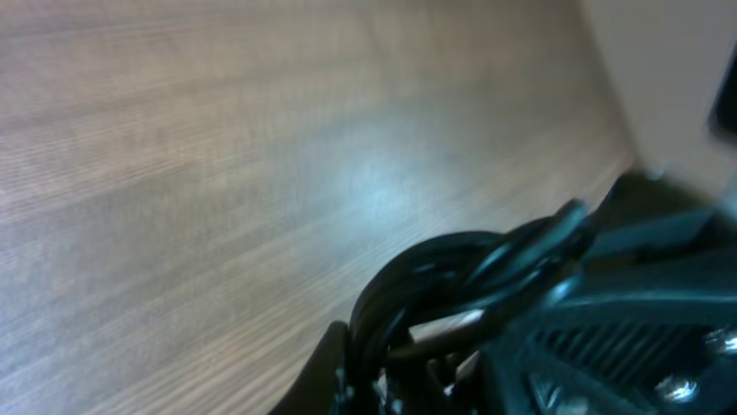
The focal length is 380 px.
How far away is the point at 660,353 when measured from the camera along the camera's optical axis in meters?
0.10

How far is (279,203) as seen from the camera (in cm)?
31.0

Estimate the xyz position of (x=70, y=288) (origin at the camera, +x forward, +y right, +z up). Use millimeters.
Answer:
(226, -183, -49)

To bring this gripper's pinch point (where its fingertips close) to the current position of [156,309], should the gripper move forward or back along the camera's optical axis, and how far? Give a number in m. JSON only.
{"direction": "forward", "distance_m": 0.153}

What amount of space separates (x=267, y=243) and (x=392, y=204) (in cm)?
13.3

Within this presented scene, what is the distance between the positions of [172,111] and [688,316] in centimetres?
30.9

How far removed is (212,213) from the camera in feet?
0.92

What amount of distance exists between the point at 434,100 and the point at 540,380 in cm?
38.2

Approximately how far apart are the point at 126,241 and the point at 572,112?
65.2 cm

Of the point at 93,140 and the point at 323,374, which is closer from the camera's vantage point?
the point at 323,374

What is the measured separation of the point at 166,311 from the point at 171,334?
0.02 m

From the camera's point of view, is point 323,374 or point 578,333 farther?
point 578,333

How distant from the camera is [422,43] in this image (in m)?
0.44

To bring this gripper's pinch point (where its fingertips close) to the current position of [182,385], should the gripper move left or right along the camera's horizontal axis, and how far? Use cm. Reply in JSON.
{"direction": "left", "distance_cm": 12.4}

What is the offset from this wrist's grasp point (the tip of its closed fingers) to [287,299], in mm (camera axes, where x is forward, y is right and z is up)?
(204, -64, -39)

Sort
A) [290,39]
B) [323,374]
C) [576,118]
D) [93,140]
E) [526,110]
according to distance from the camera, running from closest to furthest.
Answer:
[323,374] < [93,140] < [290,39] < [526,110] < [576,118]

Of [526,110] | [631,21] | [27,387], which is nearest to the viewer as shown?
[27,387]

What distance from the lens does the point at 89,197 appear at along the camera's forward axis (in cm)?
24.0

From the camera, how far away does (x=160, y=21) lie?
11.21 inches

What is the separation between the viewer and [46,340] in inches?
8.51

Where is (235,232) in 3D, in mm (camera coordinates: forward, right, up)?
(286, -103, -18)

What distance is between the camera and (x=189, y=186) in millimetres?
274

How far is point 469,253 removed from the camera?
9.5 cm

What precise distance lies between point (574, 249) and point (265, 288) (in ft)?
0.79

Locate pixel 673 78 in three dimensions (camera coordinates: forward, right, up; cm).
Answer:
(67.8, 55.8, 23.8)

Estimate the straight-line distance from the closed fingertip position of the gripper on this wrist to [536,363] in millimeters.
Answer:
45
